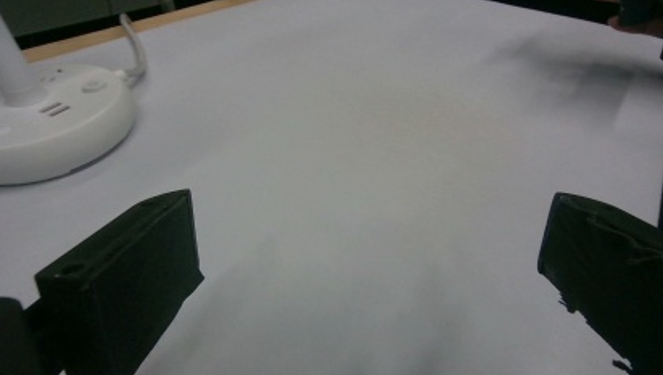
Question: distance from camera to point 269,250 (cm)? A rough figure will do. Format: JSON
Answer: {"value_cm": 19}

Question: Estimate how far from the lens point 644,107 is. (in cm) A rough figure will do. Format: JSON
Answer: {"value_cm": 31}

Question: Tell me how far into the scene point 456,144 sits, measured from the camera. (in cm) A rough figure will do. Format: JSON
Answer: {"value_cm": 26}

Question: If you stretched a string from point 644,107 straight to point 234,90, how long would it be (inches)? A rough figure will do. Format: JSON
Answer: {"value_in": 15}

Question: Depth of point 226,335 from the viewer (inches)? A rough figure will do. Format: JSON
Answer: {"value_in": 6}

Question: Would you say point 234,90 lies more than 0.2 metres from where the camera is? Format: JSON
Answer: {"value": true}

